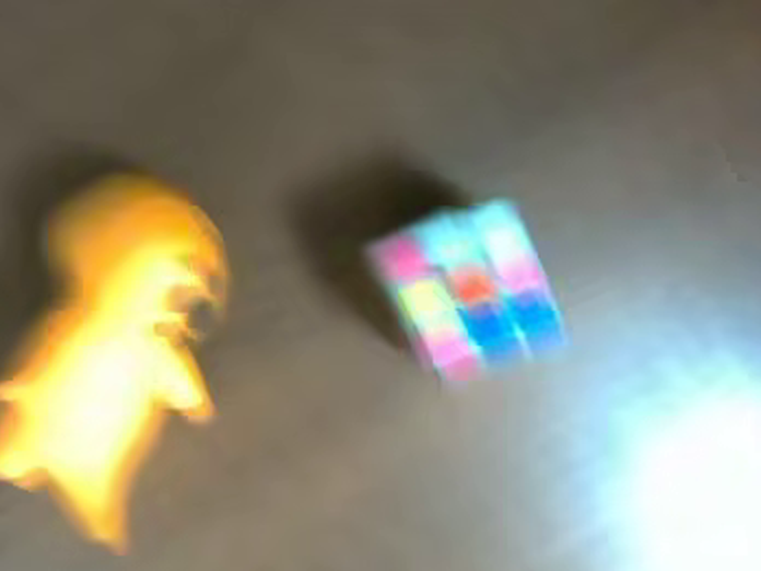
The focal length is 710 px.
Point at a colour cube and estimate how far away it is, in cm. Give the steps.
Position in the image: (455, 265)
Edge pixels: (437, 215), (497, 366)
Apparent span = √((497 - 437)² + (366 - 215)²) = 162 px
True span ≈ 6.5 cm
Distance = focal length · true span / apparent span = 710 · 6.5 / 162 = 28.5 cm
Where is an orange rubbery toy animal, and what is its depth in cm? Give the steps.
Position in the image: (106, 370)
Edge pixels: (37, 329), (207, 393)
Apparent span = √((207 - 37)² + (393 - 329)²) = 182 px
True span ≈ 8.0 cm
Distance = focal length · true span / apparent span = 710 · 8.0 / 182 = 31.2 cm
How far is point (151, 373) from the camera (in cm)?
30.4
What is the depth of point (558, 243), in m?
0.34
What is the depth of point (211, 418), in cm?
35.2
